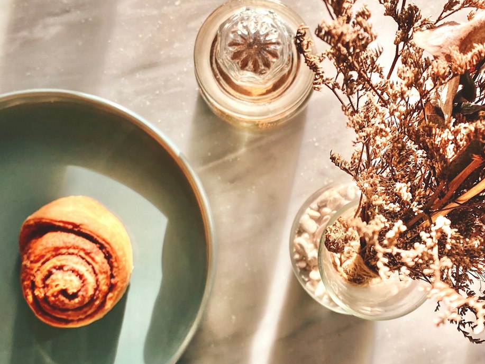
| the glass jar at (327, 270) observed depth | 52.2 cm |
| the cinnamon roll at (74, 261) camera depth | 54.6 cm |
| the spot at pixel (72, 102) depth | 57.0 cm |
